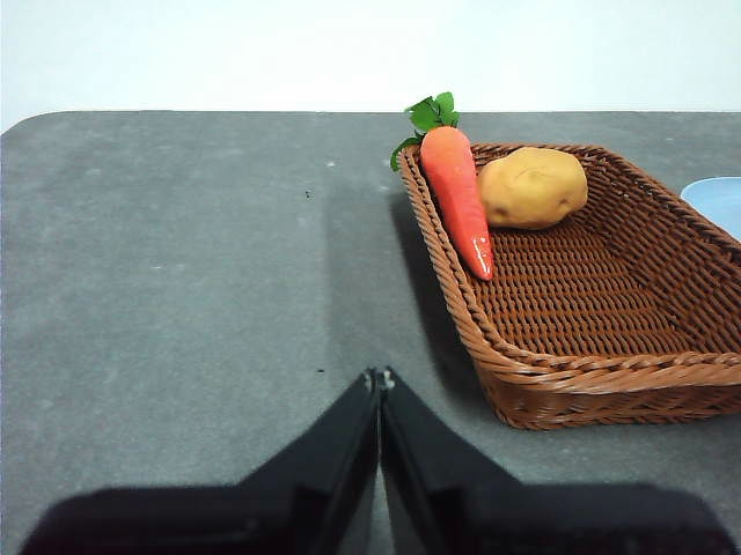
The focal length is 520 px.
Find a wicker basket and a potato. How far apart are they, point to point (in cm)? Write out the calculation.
Wicker basket: at (544, 375), depth ≈ 21.8 cm
Potato: at (533, 186), depth ≈ 40.1 cm
Difference across the image ≈ 12.0 cm
Depth difference = 40.1 - 21.8 = 18.3 cm
Total distance = sqrt(difference across the image^2 + depth difference^2) = sqrt(12.0^2 + 18.3^2) = 21.9 cm
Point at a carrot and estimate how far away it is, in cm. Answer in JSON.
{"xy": [454, 191], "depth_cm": 39.1}
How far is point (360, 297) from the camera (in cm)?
36.5
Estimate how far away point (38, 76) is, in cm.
65.7
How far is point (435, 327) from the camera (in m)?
0.34
